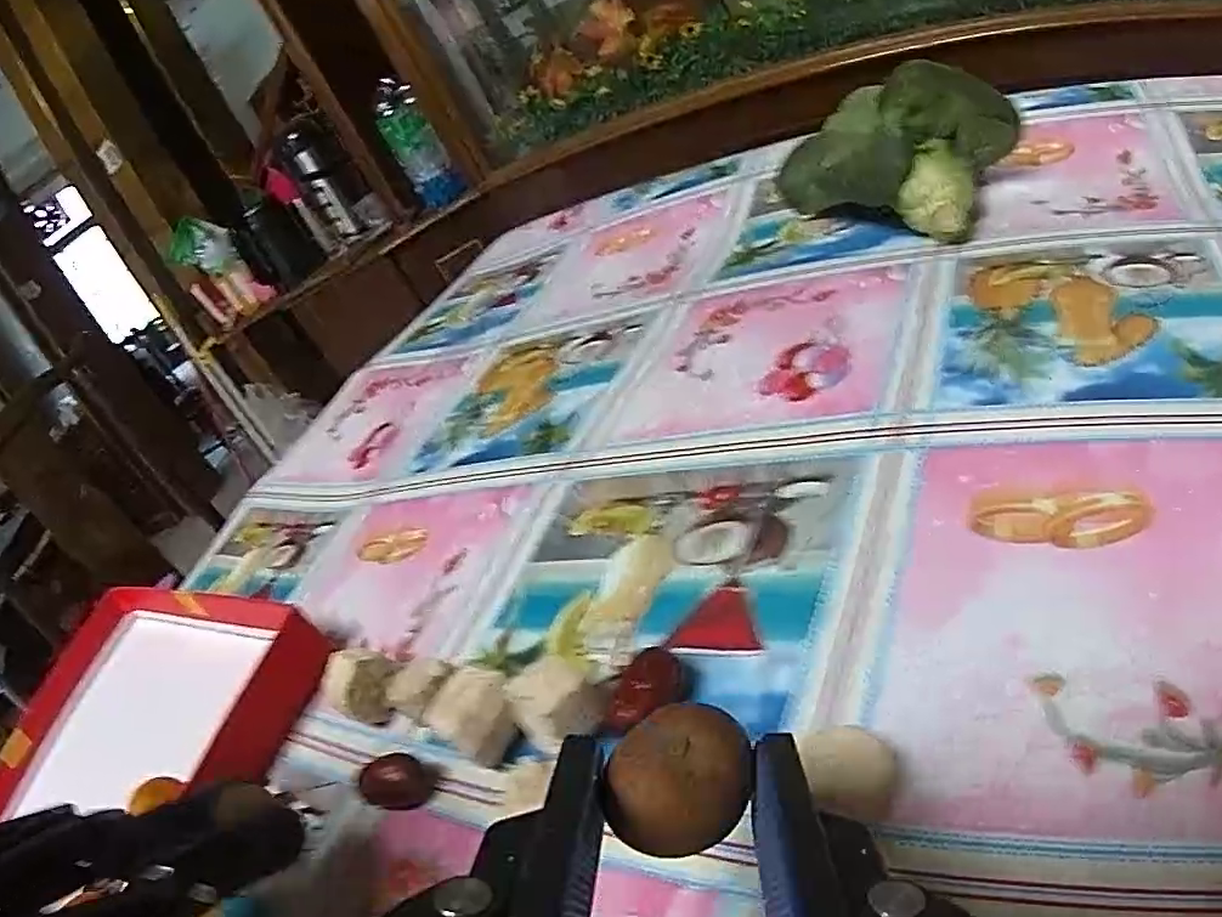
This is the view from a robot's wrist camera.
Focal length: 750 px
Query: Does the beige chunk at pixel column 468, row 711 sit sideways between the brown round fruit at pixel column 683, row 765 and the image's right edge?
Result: No
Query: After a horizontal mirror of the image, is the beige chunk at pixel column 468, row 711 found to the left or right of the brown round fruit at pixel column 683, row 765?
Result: Right
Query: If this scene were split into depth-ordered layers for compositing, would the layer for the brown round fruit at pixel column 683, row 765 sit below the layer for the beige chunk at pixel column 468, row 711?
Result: No
